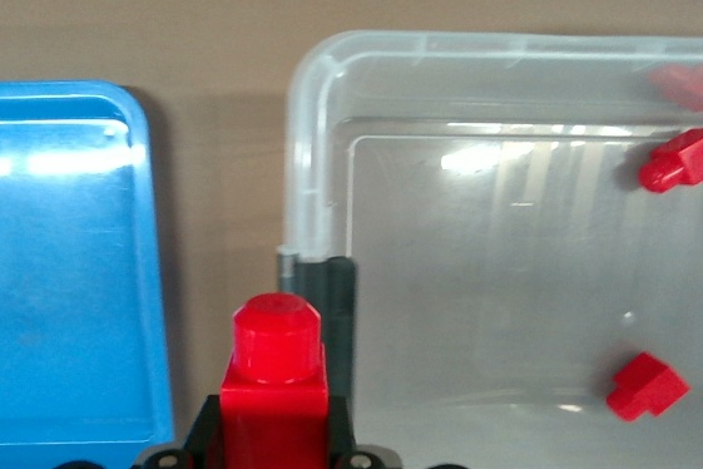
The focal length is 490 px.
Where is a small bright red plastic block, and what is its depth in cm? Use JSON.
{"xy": [650, 386], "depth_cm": 40.1}
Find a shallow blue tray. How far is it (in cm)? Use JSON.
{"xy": [35, 368], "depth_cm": 42.2}
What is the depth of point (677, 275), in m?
0.411
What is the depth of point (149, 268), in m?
0.378
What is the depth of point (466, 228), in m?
0.400
